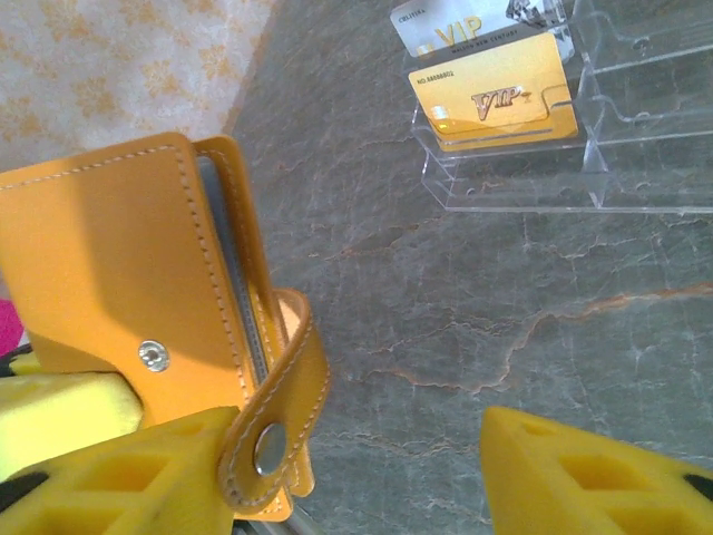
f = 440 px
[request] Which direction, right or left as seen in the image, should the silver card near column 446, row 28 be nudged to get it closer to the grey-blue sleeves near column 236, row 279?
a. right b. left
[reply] b
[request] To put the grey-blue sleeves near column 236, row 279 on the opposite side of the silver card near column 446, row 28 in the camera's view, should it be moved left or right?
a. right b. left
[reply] a
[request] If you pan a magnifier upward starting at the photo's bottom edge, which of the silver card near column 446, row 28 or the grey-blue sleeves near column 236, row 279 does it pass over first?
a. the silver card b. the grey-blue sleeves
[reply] b
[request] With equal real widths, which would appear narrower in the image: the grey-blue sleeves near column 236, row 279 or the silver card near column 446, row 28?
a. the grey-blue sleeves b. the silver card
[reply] b
